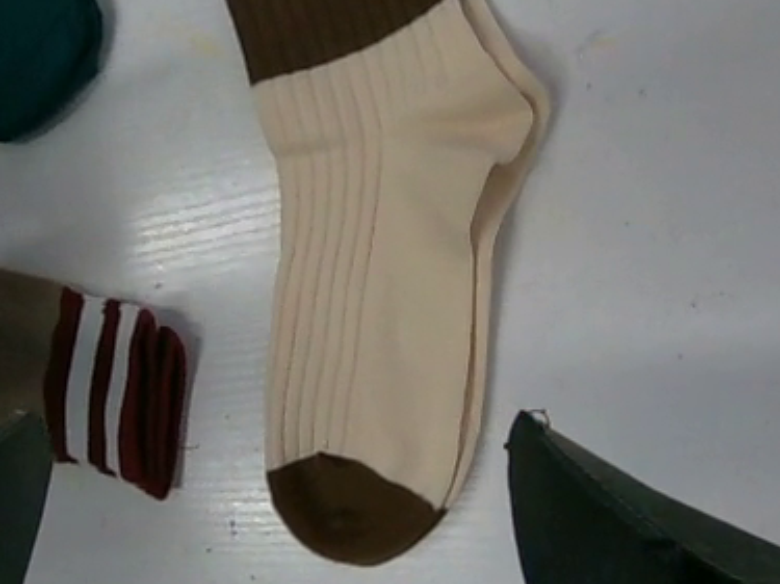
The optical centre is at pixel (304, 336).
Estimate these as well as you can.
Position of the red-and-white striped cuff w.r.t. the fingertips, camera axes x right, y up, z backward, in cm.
-7.2, -0.2, -18.5
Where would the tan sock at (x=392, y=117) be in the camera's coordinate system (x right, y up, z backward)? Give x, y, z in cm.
3.1, 7.8, -29.1
